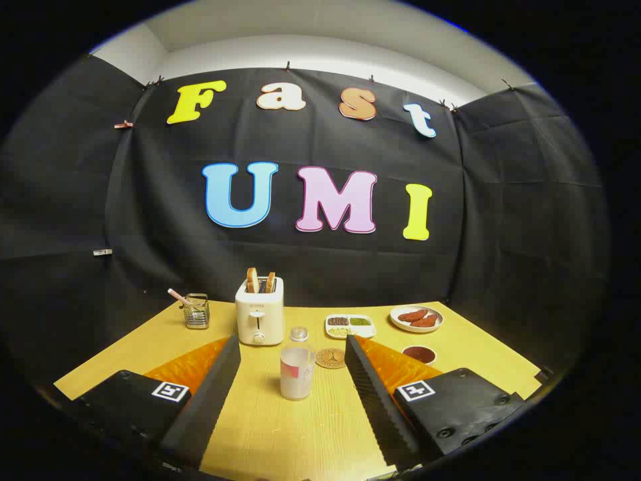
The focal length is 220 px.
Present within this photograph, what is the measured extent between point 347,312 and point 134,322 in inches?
39.17

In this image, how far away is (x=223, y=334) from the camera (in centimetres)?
53.1

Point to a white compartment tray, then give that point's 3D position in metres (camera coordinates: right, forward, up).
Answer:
(350, 326), at (0.100, 0.632, -0.305)

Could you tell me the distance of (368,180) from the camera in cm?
93.7

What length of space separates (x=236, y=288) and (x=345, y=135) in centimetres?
93.0

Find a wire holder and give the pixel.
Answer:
[195,311]

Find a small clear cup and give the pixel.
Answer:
(299,334)

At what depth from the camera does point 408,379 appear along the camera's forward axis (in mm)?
79

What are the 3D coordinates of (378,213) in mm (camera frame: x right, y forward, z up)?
(266, 964, 141)

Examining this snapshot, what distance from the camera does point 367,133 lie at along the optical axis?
95.2 cm

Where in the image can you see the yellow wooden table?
(278, 434)

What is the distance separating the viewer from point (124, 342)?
1.091 feet

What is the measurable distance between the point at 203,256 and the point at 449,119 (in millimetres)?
1761

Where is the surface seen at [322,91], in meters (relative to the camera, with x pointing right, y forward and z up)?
(0.040, 0.898, 0.906)

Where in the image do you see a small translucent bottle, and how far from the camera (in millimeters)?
(296, 373), 284 millimeters

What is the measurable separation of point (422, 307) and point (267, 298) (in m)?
0.612

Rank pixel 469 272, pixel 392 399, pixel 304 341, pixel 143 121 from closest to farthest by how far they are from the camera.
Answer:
pixel 392 399, pixel 304 341, pixel 143 121, pixel 469 272

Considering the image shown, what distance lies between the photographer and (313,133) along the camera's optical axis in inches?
34.82

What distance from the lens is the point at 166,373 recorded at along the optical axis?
7.0 cm

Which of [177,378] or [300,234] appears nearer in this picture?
[177,378]

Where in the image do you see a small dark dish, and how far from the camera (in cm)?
[419,353], 37.2 cm

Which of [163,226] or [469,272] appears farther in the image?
[469,272]

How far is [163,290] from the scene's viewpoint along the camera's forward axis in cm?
73.7
